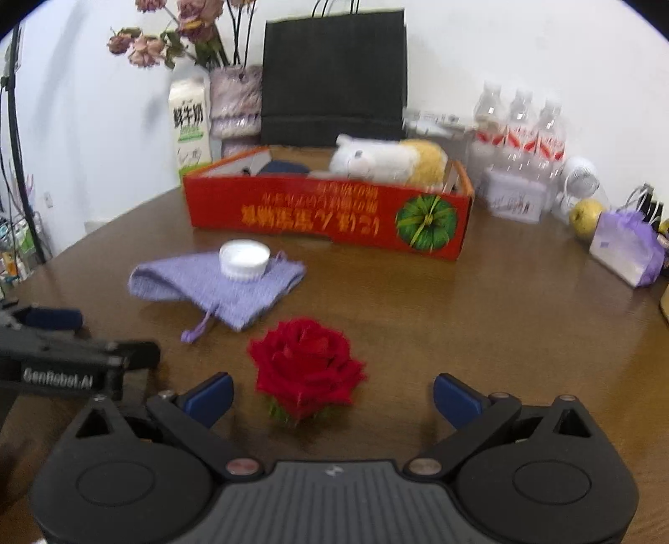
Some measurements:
Is the red rose near column 307, row 368 or the pear near column 586, row 216 the nearer one?
Answer: red rose
Need depth of the tin near column 512, row 199 from the camera. [inches] Leave out the unit.
Answer: 16.2
Need to know how much deeper pixel column 92, row 220 is than pixel column 234, row 120. [inches] Leave out the unit.
Answer: 18.0
Please compute the straight-line distance between the tin near column 512, row 199 and the pear near column 586, row 216. [inches] Leave out the unit.
Answer: 5.0
Is pixel column 180, row 196 more distant from the camera than 10 inches? Answer yes or no.
Answer: Yes.
From this vantage point, how far off is pixel column 221, row 340, in inches? Leave out the unit.
Answer: 7.9
I need to know if pixel column 277, row 276 is closer than 5.9 inches to the camera. Answer yes or no.
Answer: No.
